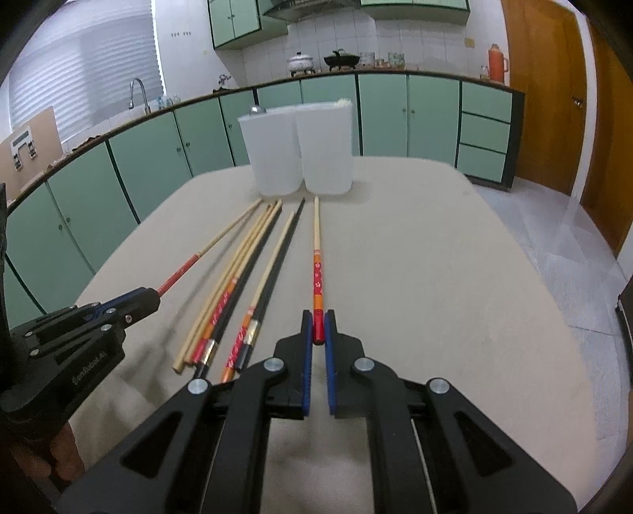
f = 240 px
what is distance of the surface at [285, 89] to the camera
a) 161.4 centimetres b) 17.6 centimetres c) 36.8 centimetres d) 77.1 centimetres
a
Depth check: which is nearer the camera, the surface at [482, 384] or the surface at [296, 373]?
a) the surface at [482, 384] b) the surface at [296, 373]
b
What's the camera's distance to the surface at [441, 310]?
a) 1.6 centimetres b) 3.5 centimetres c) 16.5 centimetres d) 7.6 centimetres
c
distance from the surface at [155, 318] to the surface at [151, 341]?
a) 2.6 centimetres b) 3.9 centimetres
a
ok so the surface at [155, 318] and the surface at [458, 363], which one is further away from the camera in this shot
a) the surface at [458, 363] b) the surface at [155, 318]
b
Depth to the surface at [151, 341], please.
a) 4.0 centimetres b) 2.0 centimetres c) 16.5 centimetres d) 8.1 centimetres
c
